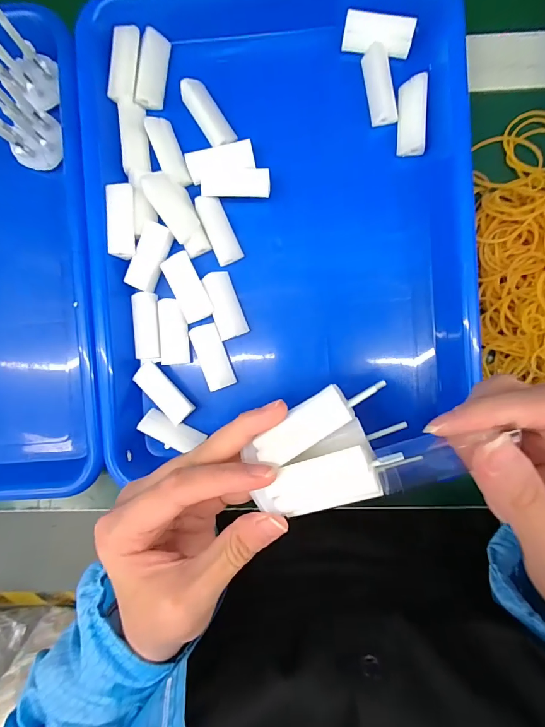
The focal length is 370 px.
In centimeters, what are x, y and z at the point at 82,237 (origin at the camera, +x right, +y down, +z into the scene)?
(-12.6, -8.3, 24.5)

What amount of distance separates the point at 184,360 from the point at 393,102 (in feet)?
0.749

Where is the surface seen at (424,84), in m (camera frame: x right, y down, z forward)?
(0.100, -0.183, 0.243)

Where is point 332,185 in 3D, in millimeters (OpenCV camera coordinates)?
(43, -126, 263)

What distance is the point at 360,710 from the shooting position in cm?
15.7

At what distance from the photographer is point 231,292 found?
261 millimetres

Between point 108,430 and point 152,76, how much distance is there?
0.801 ft

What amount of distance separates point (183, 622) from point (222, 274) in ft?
0.658

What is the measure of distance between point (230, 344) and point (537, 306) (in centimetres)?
20.3

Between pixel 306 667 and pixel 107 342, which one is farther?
pixel 107 342

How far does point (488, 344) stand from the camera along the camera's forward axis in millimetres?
249

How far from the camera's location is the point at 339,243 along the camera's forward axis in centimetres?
26.5

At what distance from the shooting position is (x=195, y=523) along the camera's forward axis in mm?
208

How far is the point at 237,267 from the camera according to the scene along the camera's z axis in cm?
26.1

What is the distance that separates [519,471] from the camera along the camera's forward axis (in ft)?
0.438

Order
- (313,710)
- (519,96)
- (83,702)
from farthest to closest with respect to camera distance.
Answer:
1. (519,96)
2. (83,702)
3. (313,710)

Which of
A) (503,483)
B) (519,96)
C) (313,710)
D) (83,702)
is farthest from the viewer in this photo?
(519,96)

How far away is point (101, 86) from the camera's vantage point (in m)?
0.248

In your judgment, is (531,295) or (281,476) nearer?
(281,476)

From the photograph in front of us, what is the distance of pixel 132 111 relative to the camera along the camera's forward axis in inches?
10.00

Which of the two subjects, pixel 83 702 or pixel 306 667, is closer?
pixel 306 667

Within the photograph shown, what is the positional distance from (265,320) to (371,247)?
0.092m
